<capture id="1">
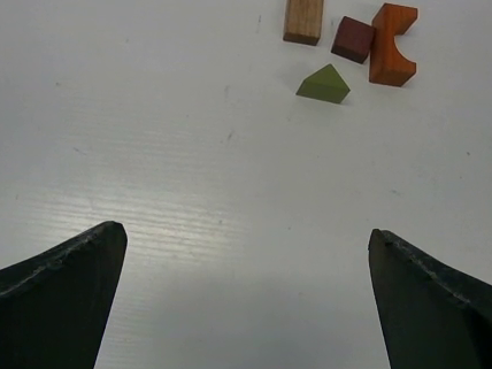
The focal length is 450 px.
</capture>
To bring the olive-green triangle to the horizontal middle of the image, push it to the left.
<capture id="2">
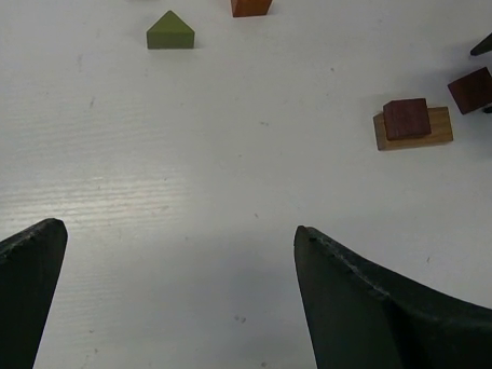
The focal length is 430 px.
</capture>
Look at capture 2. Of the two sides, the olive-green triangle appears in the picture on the left.
